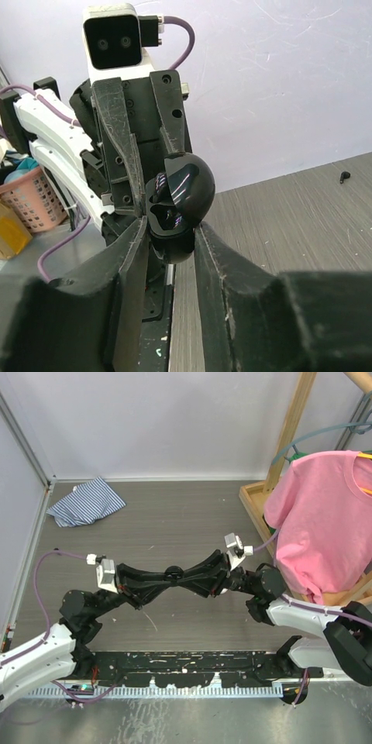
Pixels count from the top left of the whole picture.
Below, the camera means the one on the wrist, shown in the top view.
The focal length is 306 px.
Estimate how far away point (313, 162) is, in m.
0.746
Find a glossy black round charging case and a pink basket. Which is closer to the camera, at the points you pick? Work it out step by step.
Glossy black round charging case: pixel (178, 203), depth ≈ 13.1 cm
Pink basket: pixel (29, 203), depth ≈ 80.1 cm
Compare the depths: 13.1 < 80.1
Closer: glossy black round charging case
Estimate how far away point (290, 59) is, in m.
0.641
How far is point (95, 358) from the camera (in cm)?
6.2
